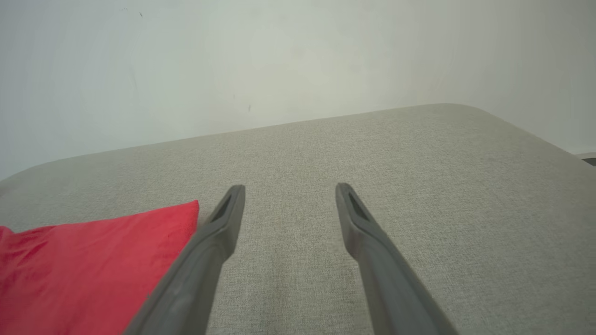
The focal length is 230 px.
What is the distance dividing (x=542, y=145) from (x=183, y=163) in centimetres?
49.5

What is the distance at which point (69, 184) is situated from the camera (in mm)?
336

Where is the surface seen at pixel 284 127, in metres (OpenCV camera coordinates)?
(-0.029, -0.108, 0.431)

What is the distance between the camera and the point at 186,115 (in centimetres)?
60.5

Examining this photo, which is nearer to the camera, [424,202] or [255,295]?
[255,295]

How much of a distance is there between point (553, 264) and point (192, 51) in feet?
2.242

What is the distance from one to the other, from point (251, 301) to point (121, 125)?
68.7 centimetres

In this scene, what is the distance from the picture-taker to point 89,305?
0.151 m

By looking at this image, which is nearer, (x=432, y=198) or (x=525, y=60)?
(x=432, y=198)

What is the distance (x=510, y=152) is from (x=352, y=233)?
308 mm

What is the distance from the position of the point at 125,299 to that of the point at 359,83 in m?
0.597

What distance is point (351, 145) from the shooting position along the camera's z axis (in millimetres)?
320

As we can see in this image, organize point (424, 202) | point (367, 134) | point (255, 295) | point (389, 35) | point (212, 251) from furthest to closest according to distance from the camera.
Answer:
point (389, 35) > point (367, 134) > point (424, 202) > point (255, 295) > point (212, 251)

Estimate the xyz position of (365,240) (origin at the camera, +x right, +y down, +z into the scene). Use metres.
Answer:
(0.023, 0.019, 0.079)

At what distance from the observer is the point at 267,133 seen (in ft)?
1.349

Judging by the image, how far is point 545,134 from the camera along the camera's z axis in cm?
63.3

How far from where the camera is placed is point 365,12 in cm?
48.8

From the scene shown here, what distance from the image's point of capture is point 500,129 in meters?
0.331

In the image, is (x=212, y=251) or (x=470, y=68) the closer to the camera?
(x=212, y=251)

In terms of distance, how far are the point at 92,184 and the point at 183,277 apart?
14.82 inches

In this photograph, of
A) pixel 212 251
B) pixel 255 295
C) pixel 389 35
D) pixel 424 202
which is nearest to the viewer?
pixel 212 251

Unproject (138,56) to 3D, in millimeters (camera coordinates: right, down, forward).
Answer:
(-385, -306, 529)

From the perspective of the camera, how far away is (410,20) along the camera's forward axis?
49.4 cm
